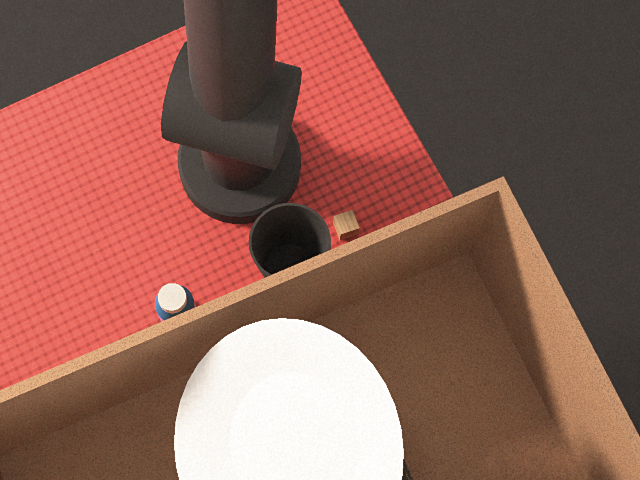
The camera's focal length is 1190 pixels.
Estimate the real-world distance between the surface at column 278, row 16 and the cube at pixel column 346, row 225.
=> Roughly 1.0 feet.
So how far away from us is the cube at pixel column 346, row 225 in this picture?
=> 4.5 feet from the camera.
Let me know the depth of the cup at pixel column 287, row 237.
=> Close to 4.5 feet.
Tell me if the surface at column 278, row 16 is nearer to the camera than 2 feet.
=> Nope.
